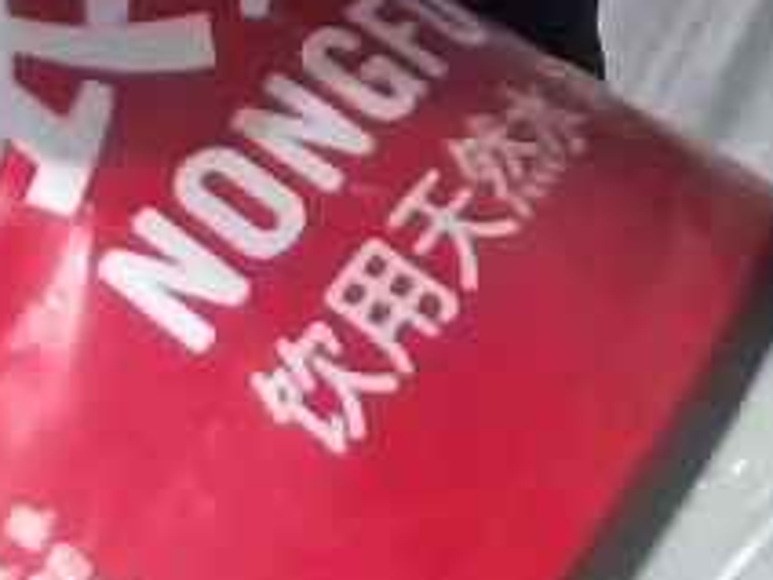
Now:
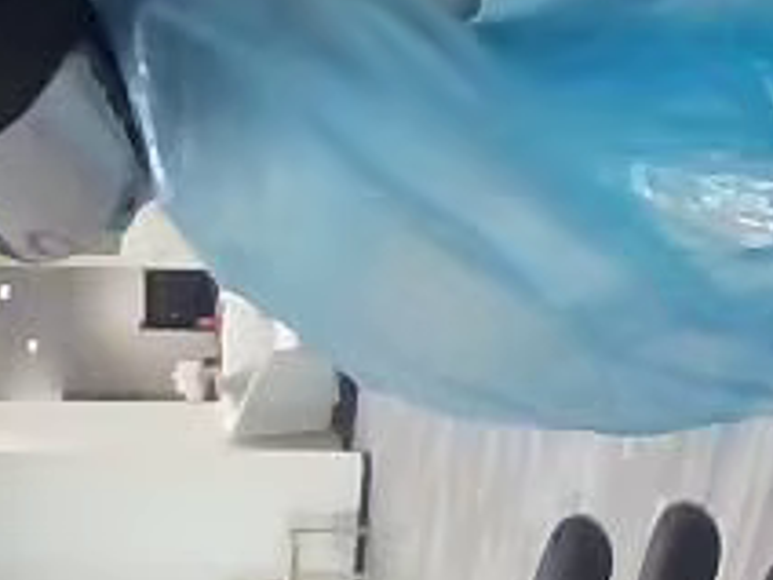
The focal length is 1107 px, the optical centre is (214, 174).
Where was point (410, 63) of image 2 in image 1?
out of view
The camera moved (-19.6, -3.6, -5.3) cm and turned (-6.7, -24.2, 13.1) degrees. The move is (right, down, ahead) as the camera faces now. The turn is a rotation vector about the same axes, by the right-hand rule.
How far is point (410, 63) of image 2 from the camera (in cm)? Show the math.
Same point in image 1: out of view, so can't triangulate
Depth by eye ≈ 11.2 cm
